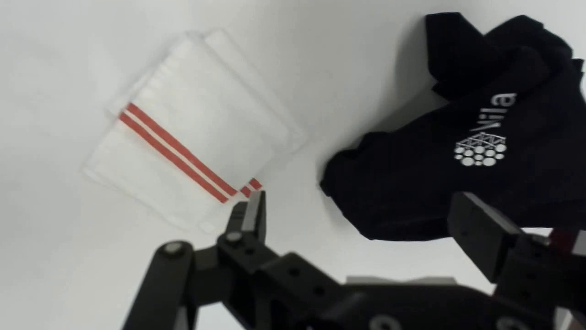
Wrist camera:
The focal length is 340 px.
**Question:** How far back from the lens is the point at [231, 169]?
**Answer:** 36.0 cm

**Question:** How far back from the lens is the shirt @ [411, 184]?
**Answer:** 34.6 cm

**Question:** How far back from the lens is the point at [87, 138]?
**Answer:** 33.6 cm

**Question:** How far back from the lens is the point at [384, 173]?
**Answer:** 35.4 cm

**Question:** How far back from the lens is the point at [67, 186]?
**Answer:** 36.0 cm

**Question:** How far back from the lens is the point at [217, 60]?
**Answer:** 30.9 cm

